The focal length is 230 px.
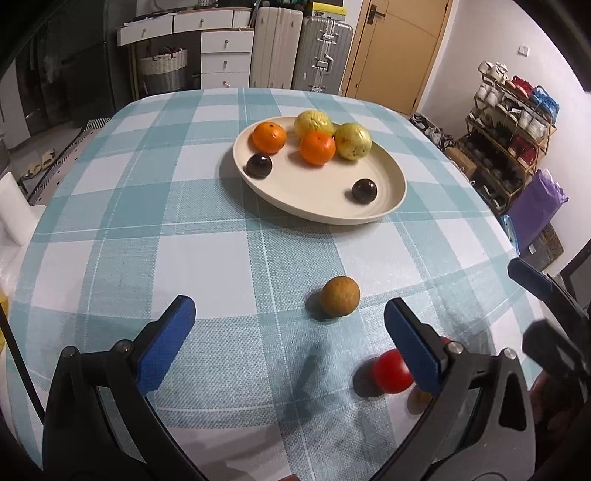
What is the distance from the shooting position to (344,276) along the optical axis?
17.5cm

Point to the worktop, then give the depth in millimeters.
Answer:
[207, 259], 195 millimeters

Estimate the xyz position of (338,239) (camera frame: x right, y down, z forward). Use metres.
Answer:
(0.051, 0.008, 0.234)

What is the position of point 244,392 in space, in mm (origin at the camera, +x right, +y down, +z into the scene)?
(-32, 113, 129)

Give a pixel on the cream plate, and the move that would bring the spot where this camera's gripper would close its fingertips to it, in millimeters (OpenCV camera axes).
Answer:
(388,178), offset (143, -113, 171)

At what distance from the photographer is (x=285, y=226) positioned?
233mm

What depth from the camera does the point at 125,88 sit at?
125.7 centimetres

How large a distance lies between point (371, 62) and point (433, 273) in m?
2.63

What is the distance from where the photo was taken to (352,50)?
5.833 feet

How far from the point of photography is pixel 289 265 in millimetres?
205

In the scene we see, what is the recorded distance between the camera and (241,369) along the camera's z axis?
140 millimetres

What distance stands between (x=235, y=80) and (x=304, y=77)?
22.43 inches

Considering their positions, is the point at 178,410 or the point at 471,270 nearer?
the point at 178,410

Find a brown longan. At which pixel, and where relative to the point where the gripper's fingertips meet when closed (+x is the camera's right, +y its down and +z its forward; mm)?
[340,296], offset (38, 13, 32)

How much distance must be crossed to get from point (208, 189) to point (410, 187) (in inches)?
11.88

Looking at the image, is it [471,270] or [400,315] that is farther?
[471,270]

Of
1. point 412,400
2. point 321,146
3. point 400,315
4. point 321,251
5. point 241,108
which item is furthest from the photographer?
point 241,108

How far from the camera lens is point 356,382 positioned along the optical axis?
0.14 metres

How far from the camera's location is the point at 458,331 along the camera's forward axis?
0.18 m

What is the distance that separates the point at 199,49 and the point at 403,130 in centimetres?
183.6
